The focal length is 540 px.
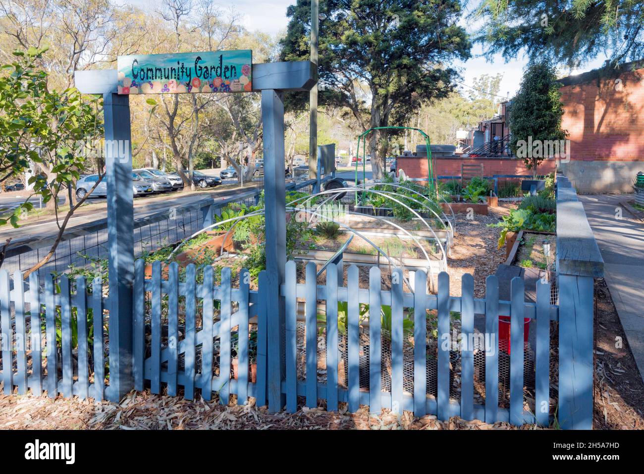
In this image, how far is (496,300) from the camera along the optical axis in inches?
128

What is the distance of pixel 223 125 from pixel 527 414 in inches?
1518

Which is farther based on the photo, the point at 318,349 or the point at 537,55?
the point at 537,55

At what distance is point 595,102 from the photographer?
75.6 ft

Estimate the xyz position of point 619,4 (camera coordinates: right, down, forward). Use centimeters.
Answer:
(723, -566, 1302)

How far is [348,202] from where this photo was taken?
51.3 feet

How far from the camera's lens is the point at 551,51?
17766mm

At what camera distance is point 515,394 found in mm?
3293

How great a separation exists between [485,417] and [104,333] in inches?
119

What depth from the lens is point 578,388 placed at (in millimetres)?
3129

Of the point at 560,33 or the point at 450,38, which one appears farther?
the point at 450,38

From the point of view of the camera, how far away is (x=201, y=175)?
127ft

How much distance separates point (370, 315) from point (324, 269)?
2.24m

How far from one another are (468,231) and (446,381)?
29.0 ft

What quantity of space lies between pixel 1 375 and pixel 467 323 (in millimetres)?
3547

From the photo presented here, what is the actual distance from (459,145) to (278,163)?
260 ft

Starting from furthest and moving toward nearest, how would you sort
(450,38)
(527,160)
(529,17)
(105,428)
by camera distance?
(450,38) > (527,160) > (529,17) > (105,428)

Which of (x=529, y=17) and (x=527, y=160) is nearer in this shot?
(x=529, y=17)

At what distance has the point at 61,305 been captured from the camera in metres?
4.02

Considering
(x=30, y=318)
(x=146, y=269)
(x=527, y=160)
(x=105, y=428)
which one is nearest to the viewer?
(x=105, y=428)

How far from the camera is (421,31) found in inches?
1078

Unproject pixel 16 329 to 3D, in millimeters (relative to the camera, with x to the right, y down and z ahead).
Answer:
(-2386, 719, 4180)

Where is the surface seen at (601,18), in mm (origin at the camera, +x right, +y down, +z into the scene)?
(7516, -5882, 14430)
